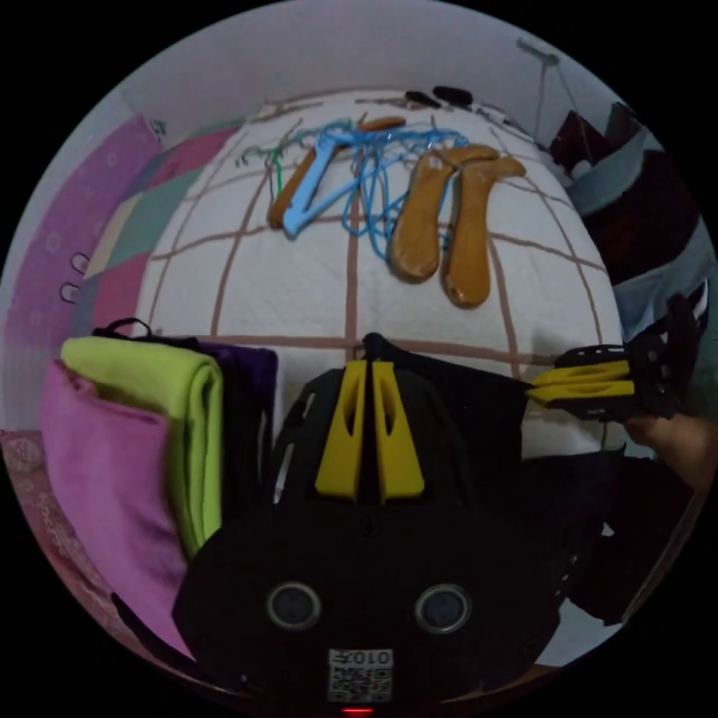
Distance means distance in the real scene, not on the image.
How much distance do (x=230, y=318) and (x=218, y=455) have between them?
0.21 meters

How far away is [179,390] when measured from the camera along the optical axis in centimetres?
9.2

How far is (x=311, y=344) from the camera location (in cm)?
24.0

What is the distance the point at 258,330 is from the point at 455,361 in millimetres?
244

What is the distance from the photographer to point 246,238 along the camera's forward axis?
0.911ft

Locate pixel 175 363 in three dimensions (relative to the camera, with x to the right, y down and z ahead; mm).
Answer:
(-113, -2, 97)

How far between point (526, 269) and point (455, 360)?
202mm

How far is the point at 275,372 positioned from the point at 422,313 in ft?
0.61

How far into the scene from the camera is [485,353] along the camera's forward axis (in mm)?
223

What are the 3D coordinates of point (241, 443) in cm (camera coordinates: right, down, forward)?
(-9.3, 5.9, 14.0)

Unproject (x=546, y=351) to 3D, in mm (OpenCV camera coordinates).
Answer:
(250, -21, 217)

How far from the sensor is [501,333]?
8.89 inches

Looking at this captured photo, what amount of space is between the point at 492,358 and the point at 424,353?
0.283 feet

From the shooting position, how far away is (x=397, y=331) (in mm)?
234

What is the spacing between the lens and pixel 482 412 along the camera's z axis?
20.7 cm

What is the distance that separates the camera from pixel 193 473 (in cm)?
9.9

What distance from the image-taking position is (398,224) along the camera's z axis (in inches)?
9.17

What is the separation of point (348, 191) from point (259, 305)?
23.4 cm

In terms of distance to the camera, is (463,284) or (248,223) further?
(248,223)
